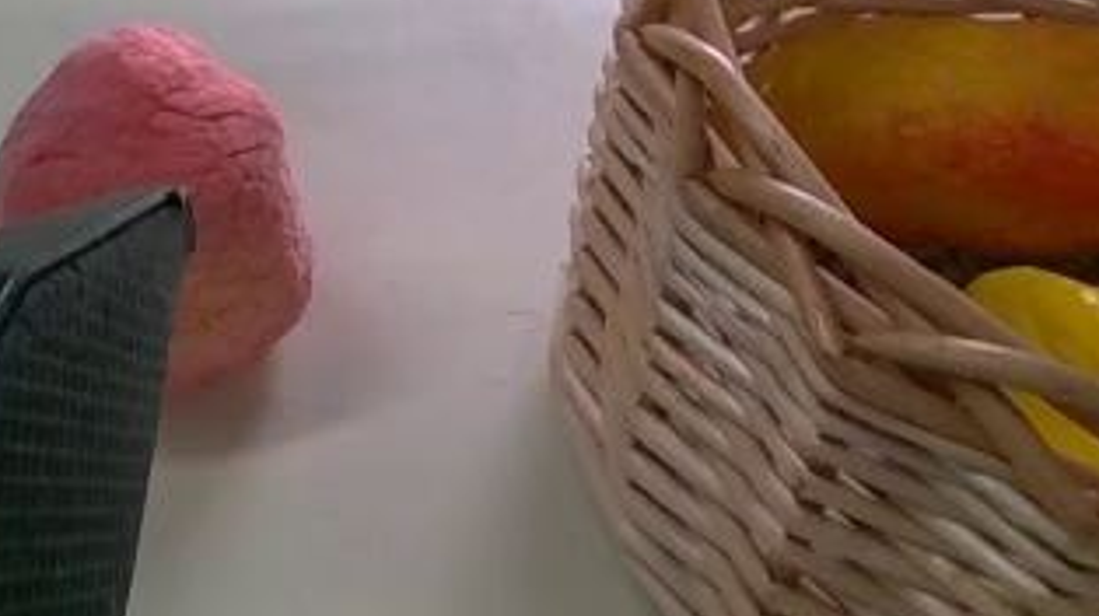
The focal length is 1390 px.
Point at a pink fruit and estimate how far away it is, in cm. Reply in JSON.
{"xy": [138, 113], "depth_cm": 23.5}
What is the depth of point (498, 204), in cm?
31.1
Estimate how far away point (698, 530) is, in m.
0.217
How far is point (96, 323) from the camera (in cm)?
8.2
